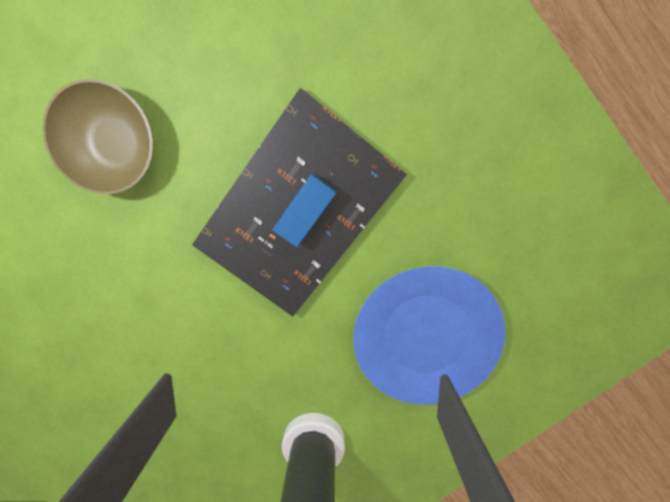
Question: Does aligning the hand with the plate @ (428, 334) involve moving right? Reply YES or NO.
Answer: YES

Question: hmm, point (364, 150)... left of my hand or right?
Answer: right

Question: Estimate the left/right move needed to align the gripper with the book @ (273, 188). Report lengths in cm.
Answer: left 6.6 cm

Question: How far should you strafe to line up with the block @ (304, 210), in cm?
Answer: left 2.7 cm

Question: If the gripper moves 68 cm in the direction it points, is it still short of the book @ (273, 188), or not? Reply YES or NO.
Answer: NO

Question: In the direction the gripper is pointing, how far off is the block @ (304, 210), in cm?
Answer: 29.6 cm

